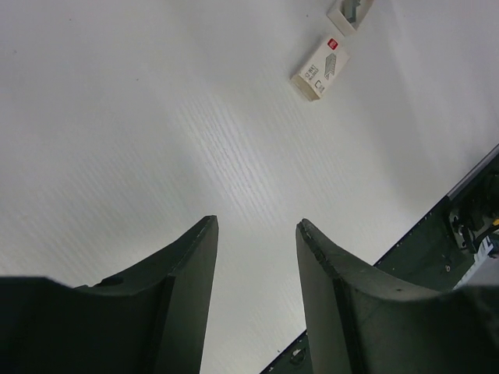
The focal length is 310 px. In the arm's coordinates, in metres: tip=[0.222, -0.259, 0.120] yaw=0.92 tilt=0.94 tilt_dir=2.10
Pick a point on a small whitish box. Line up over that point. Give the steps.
Small whitish box: pixel (328, 60)
Spot straight below the gripper: (197, 209)
Error right in the image ≈ 0.114 m
Error up in the image ≈ 0.128 m
Image right, in the arm's axes = (cos(yaw), sin(yaw)) = (cos(0.92), sin(0.92)) = (0.606, 0.796)
Image up, in the arm's axes = (-sin(yaw), cos(yaw)) = (-0.796, 0.606)
Move = error right × image right + error up × image up = 0.114 × (0.606, 0.796) + 0.128 × (-0.796, 0.606) = (-0.033, 0.168) m
New position = tip + move = (0.222, -0.259) + (-0.033, 0.168) = (0.189, -0.091) m
Length of the move = √((-0.033)² + 0.168²) = 0.171 m
Already lined up (within 0.02 m)? 0.171 ≥ 0.02, so no
